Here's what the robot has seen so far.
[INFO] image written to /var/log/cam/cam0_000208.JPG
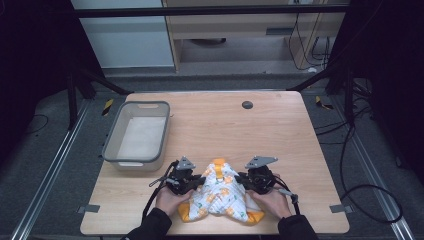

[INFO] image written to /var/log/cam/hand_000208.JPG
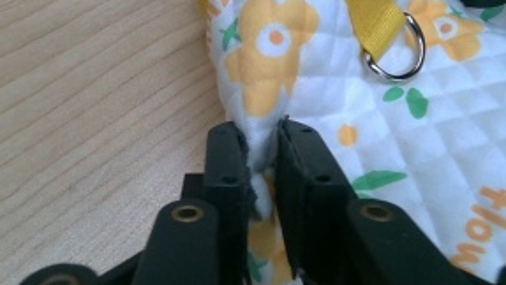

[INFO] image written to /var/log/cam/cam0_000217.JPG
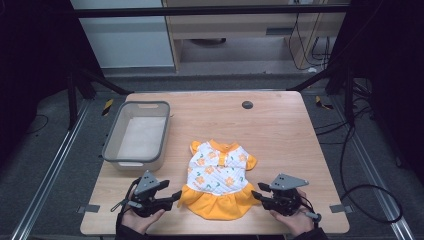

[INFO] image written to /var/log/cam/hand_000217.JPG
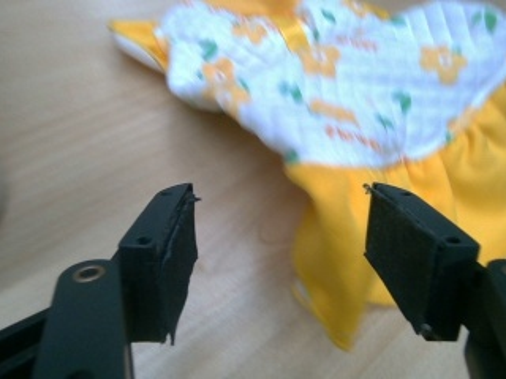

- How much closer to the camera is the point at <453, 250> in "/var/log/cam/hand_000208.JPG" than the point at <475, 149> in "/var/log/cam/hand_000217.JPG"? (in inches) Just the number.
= 5
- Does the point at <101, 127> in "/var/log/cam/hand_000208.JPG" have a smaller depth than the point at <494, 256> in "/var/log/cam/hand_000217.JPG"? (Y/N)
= Y.
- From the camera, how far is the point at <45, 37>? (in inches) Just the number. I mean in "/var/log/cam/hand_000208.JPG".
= 5
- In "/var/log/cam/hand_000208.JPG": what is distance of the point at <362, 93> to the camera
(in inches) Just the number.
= 4
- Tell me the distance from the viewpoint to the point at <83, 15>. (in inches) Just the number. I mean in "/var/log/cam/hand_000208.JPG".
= 6
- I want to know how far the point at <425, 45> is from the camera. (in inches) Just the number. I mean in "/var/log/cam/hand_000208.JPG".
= 5
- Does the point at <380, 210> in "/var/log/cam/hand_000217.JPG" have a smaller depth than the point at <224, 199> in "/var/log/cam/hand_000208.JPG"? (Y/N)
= N.
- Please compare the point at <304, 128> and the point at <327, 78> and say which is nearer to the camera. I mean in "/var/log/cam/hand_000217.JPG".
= point at <304, 128>
